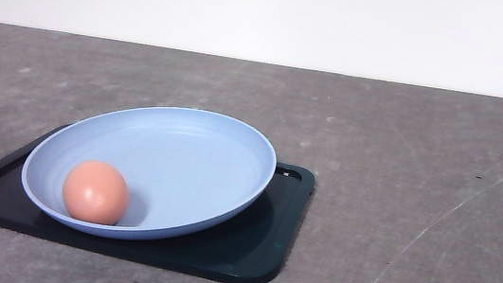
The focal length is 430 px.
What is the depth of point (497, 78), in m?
0.65
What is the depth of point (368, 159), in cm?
45.7
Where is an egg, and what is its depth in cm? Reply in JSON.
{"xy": [95, 189], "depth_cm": 29.4}
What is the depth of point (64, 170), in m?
0.36
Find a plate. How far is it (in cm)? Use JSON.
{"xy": [194, 166], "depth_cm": 39.3}
